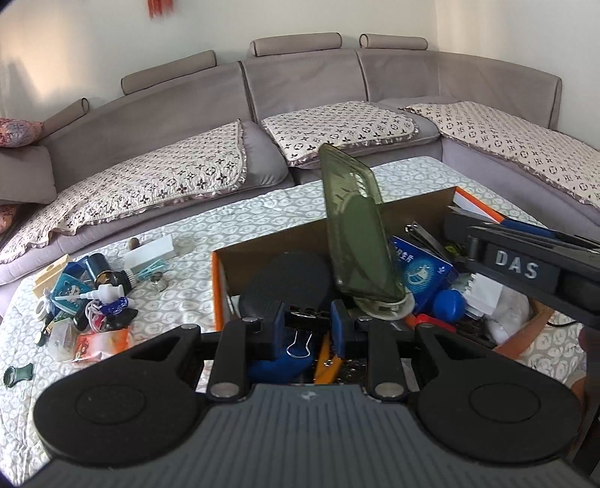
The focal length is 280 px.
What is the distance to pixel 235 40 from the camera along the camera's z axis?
1308mm

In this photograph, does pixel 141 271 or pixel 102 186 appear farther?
pixel 102 186

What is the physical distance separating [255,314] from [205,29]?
1.723 metres

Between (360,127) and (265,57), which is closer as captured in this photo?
(360,127)

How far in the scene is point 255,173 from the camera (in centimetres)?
92.0

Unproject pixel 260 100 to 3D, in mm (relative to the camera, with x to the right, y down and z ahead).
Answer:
(-276, -816, 1467)

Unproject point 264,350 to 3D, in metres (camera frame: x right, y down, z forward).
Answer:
(-0.016, 0.040, 0.095)

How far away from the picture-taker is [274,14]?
50.60 inches

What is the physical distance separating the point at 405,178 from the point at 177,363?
57.3 cm

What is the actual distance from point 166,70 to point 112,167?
617mm

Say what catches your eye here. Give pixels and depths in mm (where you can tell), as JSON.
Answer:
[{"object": "black binder clip", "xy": [302, 314]}, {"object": "green translucent phone case", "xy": [356, 233], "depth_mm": 242}, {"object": "grey sofa", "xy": [300, 98], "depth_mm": 1536}, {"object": "green bottle opener", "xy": [17, 374]}]

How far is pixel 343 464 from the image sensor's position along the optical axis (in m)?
0.038

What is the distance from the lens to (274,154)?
997 millimetres

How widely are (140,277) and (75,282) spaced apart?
0.439 ft

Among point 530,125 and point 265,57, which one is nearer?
point 530,125

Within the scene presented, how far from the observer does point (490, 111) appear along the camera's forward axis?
1.266 meters

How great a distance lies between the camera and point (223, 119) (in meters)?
1.437

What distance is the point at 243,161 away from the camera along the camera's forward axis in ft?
3.002
